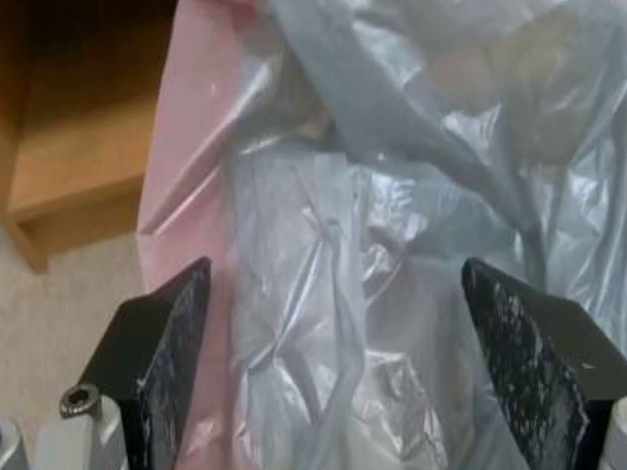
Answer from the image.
What depth would a depth sensor at the camera report for the spot at pixel (x=199, y=58)? I need it in inches. It's roughly 5.8 in from the lens.
Which is nearer to the camera, would you say: the spot at pixel (x=508, y=117) or the spot at pixel (x=42, y=177)? The spot at pixel (x=508, y=117) sits closer.
camera to the spot at pixel (x=192, y=197) distance pls
I need it in inches. Close to 5.7 in.
Give me the direct distance from the spot at pixel (x=222, y=48) to the spot at pixel (x=184, y=125). I need it in inches. 0.8 in or so.
please estimate depth for the spot at pixel (x=526, y=34)
I need it in inches. Close to 5.2 in.
At what distance from the camera does the spot at pixel (x=222, y=48) appear? I need it in inches. I'd estimate 5.7 in.
How far back from the lens is the spot at pixel (x=184, y=125)? I need it in inches. I'd say 5.7 in.
